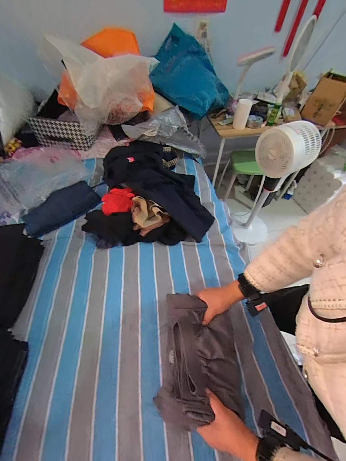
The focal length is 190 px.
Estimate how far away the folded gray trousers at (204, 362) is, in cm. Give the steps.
Edges: (194, 295), (193, 430)
Actual span ≈ 34.5 cm
Span in pixels = sqrt((194 - 193)^2 + (430 - 295)^2) = 135 px
Depth = focal length * actual span / span in pixels = 190 * 34.5 / 135 = 48.6 cm
